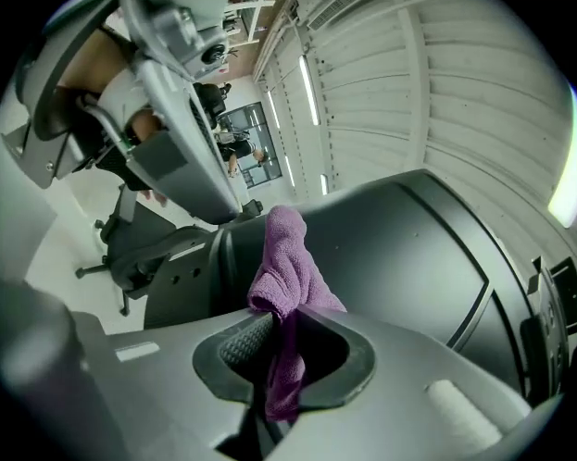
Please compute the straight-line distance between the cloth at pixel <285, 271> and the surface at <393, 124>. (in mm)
My estimate is 2041 millimeters.
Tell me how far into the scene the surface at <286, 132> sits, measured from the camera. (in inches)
The surface at <286, 132> sits about 149.6 inches away.
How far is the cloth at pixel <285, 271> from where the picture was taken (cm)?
Depth: 10.4 centimeters.
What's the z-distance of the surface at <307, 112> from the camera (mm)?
Depth: 2616 millimeters.
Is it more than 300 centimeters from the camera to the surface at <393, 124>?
No.
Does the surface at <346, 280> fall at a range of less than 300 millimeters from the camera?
Yes.
